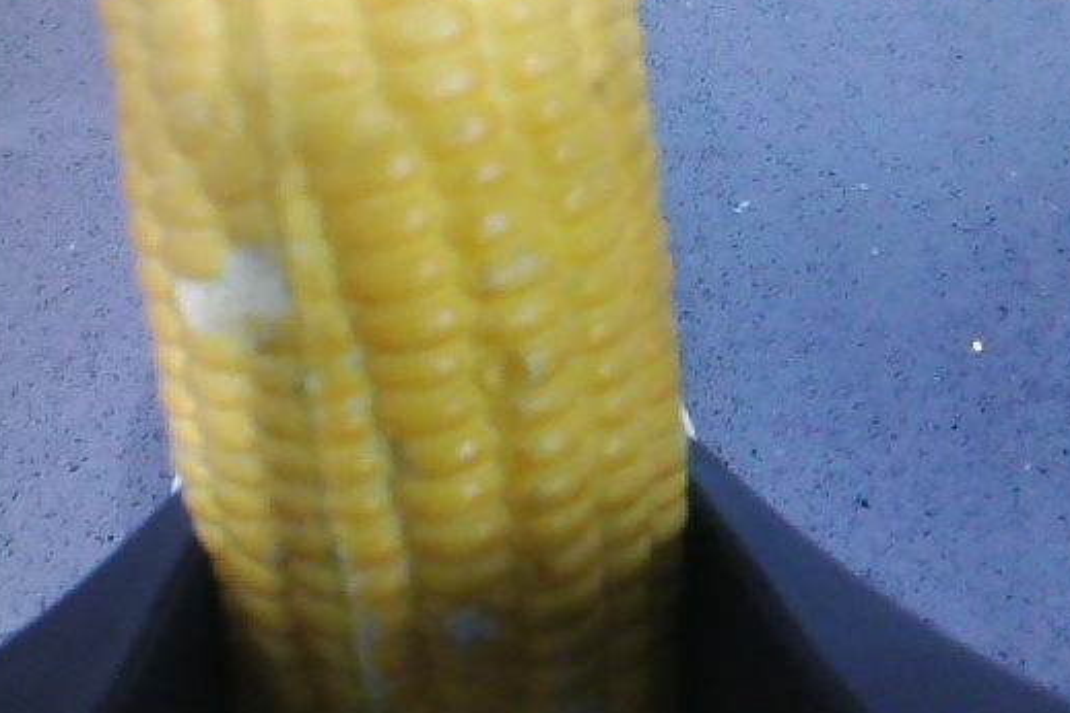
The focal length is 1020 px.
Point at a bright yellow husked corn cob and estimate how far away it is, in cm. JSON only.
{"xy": [370, 5], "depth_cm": 7.5}
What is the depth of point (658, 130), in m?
0.475
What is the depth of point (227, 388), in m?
0.087
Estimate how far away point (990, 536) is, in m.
0.385
